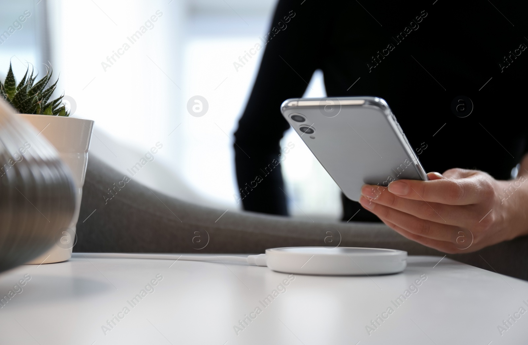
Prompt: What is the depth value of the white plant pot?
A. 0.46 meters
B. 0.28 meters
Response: A

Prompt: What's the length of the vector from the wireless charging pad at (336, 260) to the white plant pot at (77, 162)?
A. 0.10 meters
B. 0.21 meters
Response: B

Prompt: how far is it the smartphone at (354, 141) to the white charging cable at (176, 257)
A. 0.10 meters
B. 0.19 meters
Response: B

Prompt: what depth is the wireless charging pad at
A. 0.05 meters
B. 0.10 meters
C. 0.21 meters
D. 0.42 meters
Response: D

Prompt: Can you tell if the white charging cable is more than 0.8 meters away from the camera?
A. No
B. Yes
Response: A

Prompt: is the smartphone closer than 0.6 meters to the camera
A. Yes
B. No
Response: A

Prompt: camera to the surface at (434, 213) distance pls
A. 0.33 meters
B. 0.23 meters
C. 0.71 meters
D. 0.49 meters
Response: D

